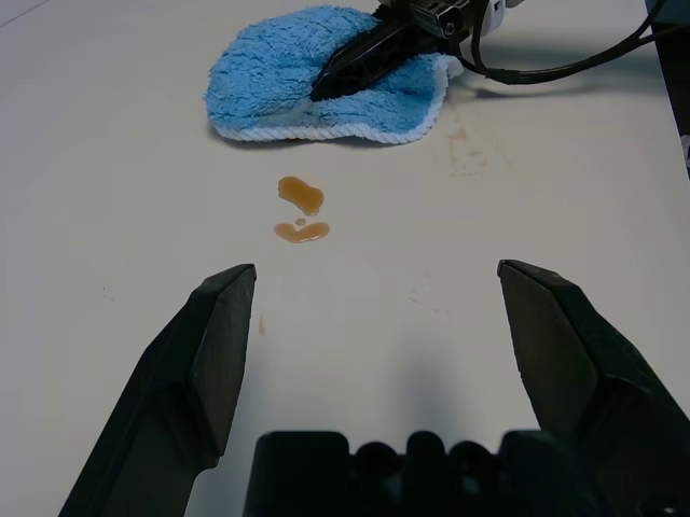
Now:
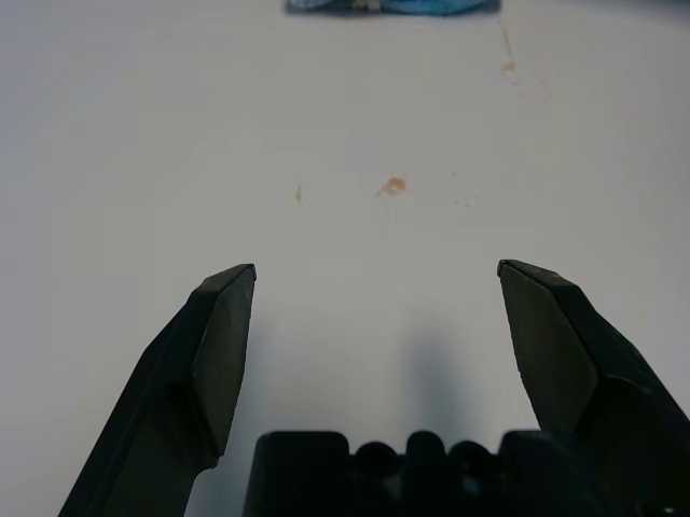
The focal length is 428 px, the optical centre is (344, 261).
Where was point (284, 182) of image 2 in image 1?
[234, 258]
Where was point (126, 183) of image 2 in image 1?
[72, 283]
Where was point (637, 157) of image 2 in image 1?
[570, 182]
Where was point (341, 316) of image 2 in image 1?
[307, 390]
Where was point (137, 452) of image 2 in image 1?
on the gripper
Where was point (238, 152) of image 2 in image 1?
[185, 233]
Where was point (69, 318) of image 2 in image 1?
[19, 442]
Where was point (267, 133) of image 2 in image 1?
[213, 209]
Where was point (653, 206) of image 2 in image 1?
[593, 227]
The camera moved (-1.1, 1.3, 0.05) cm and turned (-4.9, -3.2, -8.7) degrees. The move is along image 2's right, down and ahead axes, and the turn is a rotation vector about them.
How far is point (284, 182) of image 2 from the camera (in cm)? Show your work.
Same point in image 1: (234, 258)
Lens distortion: small
Without the rotation = (234, 258) rotated by (4.9, 3.2, 8.7) degrees = (263, 207)
Shift in y = 207 - 182 = 25 px
Pixels from centre = 207 - 261 = -54 px
Depth = (focal length * move down - pixels from centre * move ahead) / shift = (428 * 1.3 - (-54) * 0.05) / 25 = (556.4 - (-2.7)) / 25 = 559.1 / 25 = 22.4 cm
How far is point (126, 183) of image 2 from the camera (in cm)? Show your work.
Same point in image 1: (72, 283)
Lens distortion: small
Without the rotation = (72, 283) rotated by (4.9, 3.2, 8.7) degrees = (106, 208)
Shift in y = 208 - 183 = 25 px
Pixels from centre = 208 - 261 = -53 px
Depth = (focal length * move down - pixels from centre * move ahead) / shift = (428 * 1.3 - (-53) * 0.05) / 25 = (556.4 - (-2.65)) / 25 = 559.05 / 25 = 22.4 cm
